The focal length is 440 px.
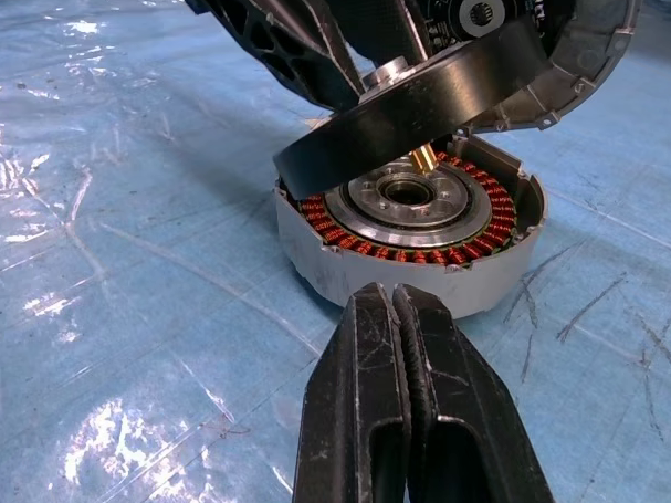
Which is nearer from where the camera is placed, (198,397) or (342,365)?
(342,365)

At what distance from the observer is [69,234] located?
183mm

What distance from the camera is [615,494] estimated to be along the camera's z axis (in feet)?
0.37

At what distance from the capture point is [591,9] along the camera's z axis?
0.12m

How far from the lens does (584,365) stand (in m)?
0.14

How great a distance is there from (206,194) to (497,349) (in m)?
0.14

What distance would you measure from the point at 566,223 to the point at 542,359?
79 millimetres

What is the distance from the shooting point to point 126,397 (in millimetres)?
129

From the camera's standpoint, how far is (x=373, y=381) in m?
0.07

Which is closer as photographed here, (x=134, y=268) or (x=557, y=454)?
(x=557, y=454)

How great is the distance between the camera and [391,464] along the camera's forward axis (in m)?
0.06

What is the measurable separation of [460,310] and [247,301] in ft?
0.24

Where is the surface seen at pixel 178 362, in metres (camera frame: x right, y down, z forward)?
(-0.050, 0.035, 0.139)

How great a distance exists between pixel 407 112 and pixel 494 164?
0.280ft

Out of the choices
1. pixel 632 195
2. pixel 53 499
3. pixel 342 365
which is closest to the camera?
pixel 342 365

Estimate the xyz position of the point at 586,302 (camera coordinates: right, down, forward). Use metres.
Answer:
(0.092, 0.019, 0.158)

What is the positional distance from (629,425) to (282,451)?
3.90 inches

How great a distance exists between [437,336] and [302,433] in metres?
0.03

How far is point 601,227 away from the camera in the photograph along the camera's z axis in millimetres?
192

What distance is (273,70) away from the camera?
12.9 cm

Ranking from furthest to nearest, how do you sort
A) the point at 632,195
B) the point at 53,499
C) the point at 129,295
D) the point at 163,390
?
the point at 632,195
the point at 129,295
the point at 163,390
the point at 53,499

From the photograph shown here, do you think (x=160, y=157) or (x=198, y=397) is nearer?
(x=198, y=397)

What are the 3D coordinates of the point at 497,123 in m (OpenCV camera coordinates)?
(0.064, -0.050, 0.172)
